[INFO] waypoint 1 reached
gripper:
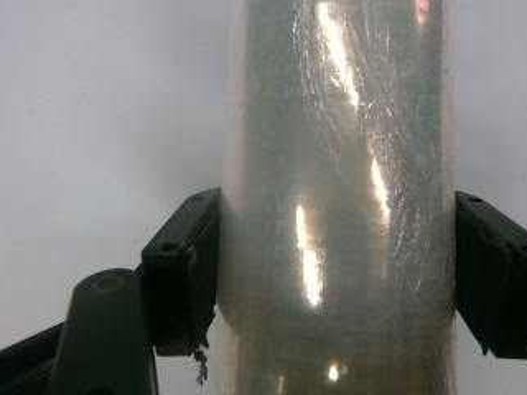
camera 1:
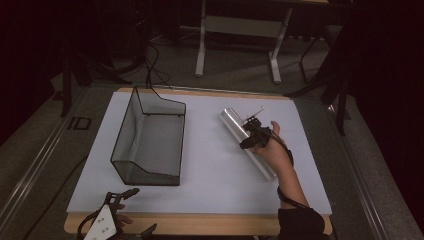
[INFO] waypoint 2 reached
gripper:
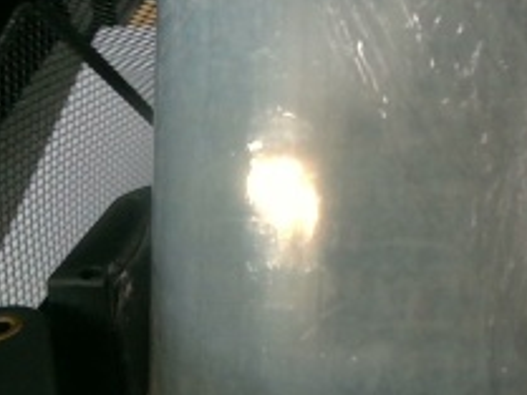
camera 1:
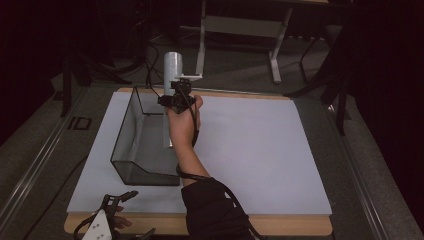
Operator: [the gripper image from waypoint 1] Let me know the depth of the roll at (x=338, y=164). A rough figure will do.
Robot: 3 inches
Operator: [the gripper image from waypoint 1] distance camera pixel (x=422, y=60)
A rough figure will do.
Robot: 3 inches
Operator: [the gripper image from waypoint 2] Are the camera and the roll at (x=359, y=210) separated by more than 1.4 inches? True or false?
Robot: true
